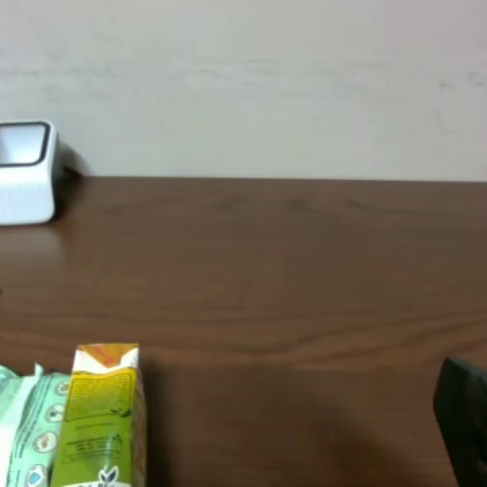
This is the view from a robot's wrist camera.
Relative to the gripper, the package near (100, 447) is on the left.
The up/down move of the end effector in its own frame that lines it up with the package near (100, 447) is 9.7 cm down.
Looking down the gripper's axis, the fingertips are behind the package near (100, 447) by 7.0 cm.
